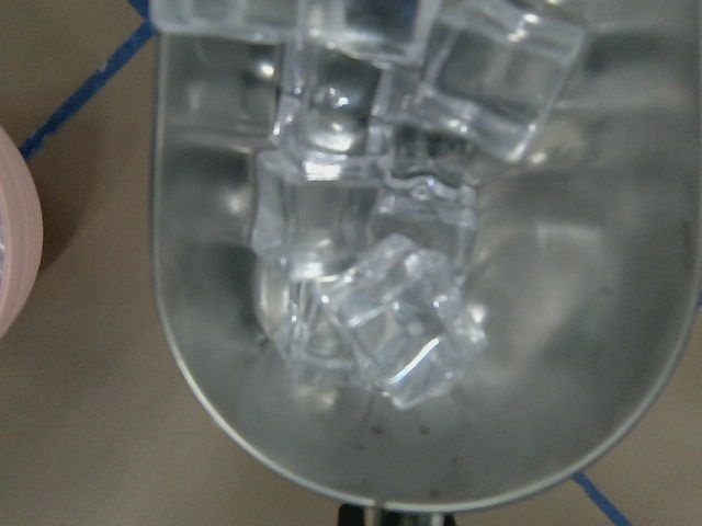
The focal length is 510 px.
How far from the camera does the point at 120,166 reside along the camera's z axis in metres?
0.334

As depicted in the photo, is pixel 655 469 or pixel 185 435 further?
pixel 655 469

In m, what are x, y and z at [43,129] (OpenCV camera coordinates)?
(-0.201, -0.086, 0.328)

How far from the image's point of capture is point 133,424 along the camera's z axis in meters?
0.366

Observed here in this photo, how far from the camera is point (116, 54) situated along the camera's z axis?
0.323 meters

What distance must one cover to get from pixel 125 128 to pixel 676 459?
47.3 cm

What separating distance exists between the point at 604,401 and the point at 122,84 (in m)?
0.323

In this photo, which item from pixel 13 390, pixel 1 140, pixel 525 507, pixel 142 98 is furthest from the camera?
pixel 525 507

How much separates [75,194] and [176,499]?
9.14 inches

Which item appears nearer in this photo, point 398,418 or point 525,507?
point 398,418

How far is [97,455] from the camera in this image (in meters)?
0.369

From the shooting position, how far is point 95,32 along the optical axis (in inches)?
12.59

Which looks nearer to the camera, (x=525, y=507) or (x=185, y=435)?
(x=185, y=435)

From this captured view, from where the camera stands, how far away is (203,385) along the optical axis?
161 mm

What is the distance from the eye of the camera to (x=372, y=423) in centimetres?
16.9

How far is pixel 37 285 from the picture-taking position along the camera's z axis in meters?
0.344

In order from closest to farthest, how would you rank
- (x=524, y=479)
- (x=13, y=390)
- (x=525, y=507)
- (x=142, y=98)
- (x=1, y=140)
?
(x=524, y=479), (x=1, y=140), (x=142, y=98), (x=13, y=390), (x=525, y=507)

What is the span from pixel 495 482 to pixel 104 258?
29.6 centimetres

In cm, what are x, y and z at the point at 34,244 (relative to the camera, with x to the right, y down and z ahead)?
(-17.3, -0.9, 27.6)

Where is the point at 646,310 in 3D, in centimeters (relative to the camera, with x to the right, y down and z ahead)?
(12.2, 2.0, 21.0)

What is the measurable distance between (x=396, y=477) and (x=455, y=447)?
1.02 inches

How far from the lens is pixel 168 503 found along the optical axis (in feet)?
1.241

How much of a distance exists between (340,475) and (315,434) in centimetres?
1.9
